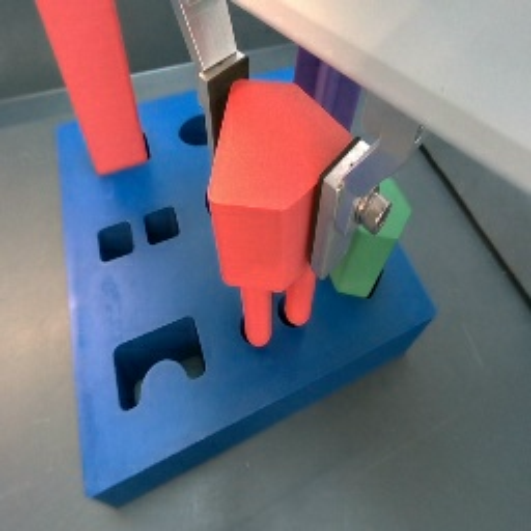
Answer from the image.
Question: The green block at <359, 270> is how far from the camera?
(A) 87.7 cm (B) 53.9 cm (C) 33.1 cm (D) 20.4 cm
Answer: (D)

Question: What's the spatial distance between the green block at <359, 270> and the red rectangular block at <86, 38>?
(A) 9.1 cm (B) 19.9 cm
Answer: (B)

